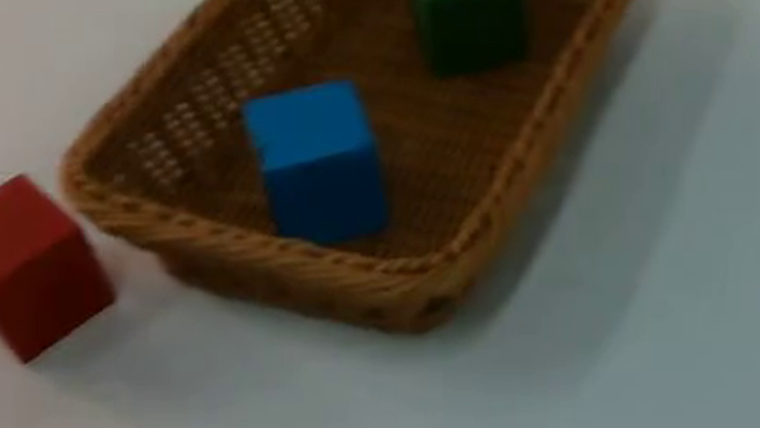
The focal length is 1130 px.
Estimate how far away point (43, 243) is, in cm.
47.5
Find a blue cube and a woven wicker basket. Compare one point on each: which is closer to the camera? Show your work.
Blue cube: at (310, 131), depth: about 49.0 cm
Woven wicker basket: at (310, 10), depth: about 61.2 cm
Comparison: 49.0 < 61.2
Closer to the camera: blue cube
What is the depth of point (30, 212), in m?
0.487
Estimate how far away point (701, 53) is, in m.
0.614
